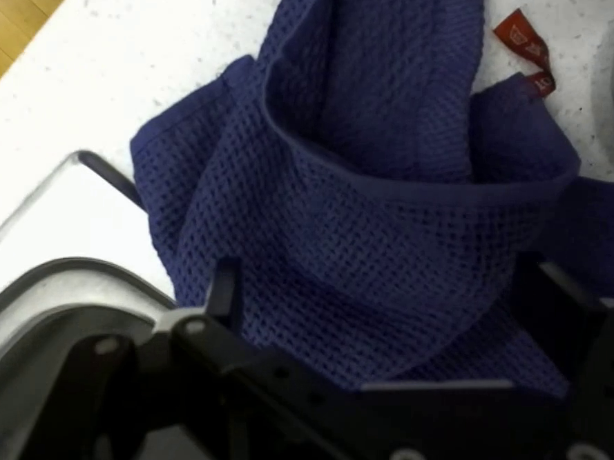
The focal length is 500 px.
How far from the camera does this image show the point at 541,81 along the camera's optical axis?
0.215 metres

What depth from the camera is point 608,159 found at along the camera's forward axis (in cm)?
23.0

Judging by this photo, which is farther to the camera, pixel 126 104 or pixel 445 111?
pixel 126 104

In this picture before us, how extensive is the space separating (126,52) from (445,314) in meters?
0.171

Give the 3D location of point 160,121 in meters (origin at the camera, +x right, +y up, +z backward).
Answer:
(-0.060, 0.044, -0.203)

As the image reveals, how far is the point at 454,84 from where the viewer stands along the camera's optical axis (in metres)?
0.192

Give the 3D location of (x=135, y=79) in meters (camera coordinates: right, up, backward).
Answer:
(-0.075, 0.065, -0.213)

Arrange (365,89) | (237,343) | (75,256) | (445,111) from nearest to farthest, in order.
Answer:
(237,343), (445,111), (365,89), (75,256)

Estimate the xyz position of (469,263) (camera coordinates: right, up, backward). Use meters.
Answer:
(0.056, -0.011, -0.178)

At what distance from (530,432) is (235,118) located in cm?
15.6

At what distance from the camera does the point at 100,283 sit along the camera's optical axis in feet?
0.786

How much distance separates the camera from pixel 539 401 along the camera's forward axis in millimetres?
94

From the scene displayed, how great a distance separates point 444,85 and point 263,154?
0.076 m

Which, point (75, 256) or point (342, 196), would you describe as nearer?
point (342, 196)

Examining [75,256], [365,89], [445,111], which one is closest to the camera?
[445,111]

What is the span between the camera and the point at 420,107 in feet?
0.647

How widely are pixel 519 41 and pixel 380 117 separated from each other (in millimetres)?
66

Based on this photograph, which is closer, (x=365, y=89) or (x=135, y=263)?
(x=365, y=89)

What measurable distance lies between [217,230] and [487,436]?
13.7 centimetres

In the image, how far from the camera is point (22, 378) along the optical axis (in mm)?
259

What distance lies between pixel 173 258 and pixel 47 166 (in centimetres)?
7.6

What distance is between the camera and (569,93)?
223 millimetres

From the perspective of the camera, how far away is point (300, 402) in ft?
0.272
